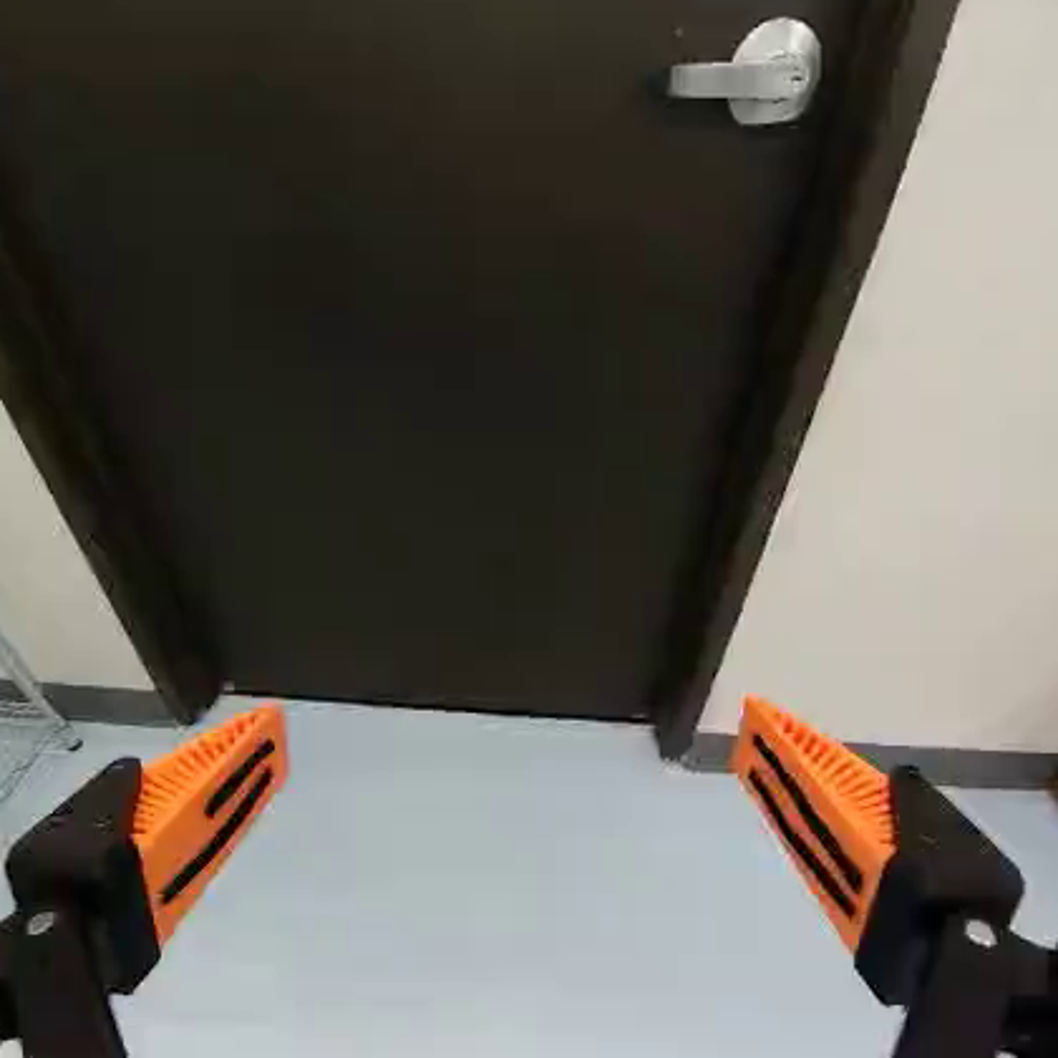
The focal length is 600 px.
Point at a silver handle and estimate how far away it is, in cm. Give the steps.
Location: (769, 79)
Endpoints: (735, 50), (771, 123)
Size in the image = √((771 − 735)² + (123 − 50)²) = 81 px
Actual size ≈ 7.1 cm
Depth = focal length × actual size ÷ size in the image = 600 × 7.1 ÷ 81 = 52.6 cm
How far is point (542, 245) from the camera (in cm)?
67.4
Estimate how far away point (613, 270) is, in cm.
68.4
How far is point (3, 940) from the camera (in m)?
0.102
